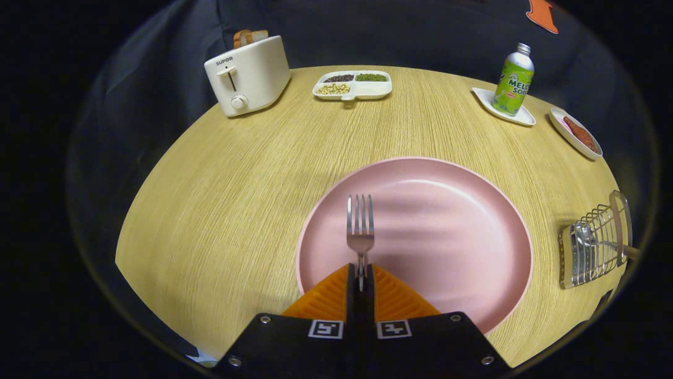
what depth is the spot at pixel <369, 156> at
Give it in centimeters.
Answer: That's 24 cm.
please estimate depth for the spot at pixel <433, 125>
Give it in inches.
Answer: The spot at pixel <433, 125> sits about 11 in away.
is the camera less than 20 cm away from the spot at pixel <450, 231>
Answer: yep
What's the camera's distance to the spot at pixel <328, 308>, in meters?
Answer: It's about 0.09 m away.
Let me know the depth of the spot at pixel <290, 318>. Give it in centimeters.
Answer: The depth is 7 cm.
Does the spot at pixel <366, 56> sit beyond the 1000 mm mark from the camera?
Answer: nope
